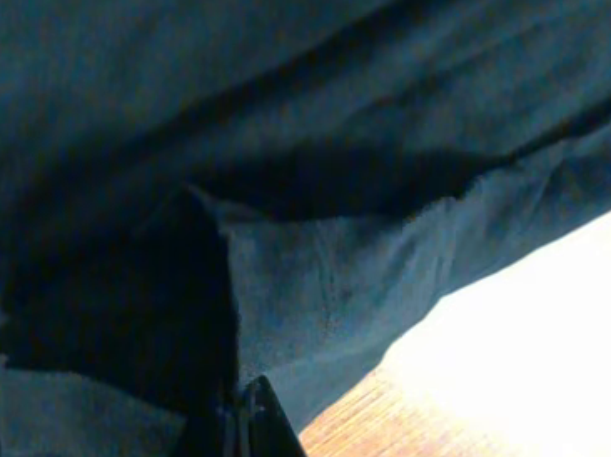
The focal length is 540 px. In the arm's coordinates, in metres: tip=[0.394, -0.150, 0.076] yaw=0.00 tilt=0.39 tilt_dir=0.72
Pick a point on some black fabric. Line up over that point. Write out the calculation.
Black fabric: at (129, 149)
Spot straight below the gripper: (167, 276)
Offset right in the picture ≈ -0.010 m
Offset up in the picture ≈ 0.037 m
Picture right, in the arm's axes = (cos(yaw), sin(yaw)) = (cos(0.00), sin(0.00)) = (1.000, 0.000)
Picture up, in the arm's axes = (-sin(yaw), cos(yaw)) = (0.000, 1.000)
Move = offset right · picture right + offset up · picture up = -0.010 · (1.000, 0.000) + 0.037 · (0.000, 1.000) = (-0.010, 0.037) m
Target = tip + move = (0.394, -0.150) + (-0.010, 0.037) = (0.384, -0.113) m
Distance to move = √((-0.010)² + 0.037²) = 0.038 m
Lined up already (within 0.02 m)? 0.038 ≥ 0.02, so no
